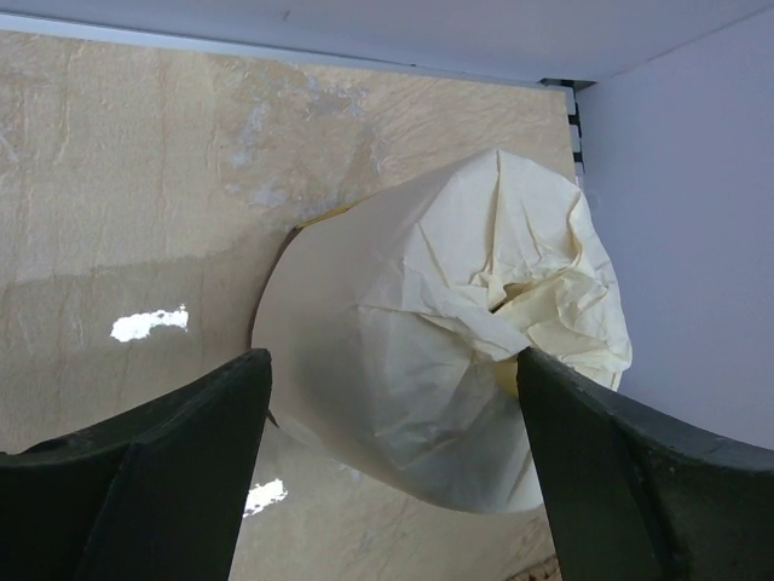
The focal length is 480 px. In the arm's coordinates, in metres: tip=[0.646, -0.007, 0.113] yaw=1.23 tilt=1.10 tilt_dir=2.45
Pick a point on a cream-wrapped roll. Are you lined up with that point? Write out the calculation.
Cream-wrapped roll: at (402, 301)
Where the gripper would land, going straight down: (392, 355)
Gap right in the image ≈ -0.019 m, ignoring height (the point only appears right of the landing spot because of the viewpoint)
Gap up in the image ≈ 0.012 m
Image right, in the arm's axes = (cos(yaw), sin(yaw)) = (cos(1.23), sin(1.23)) = (0.334, 0.942)
Image up, in the arm's axes = (-sin(yaw), cos(yaw)) = (-0.942, 0.334)
Move = gap right * image right + gap up * image up = -0.019 * (0.334, 0.942) + 0.012 * (-0.942, 0.334) = (-0.018, -0.014) m
New position = tip + move = (0.646, -0.007) + (-0.018, -0.014) = (0.628, -0.021) m
Distance to move = sqrt((-0.018)^2 + (-0.014)^2) = 0.023 m
Lined up (within 0.02 m)? 0.023 >= 0.02, so no
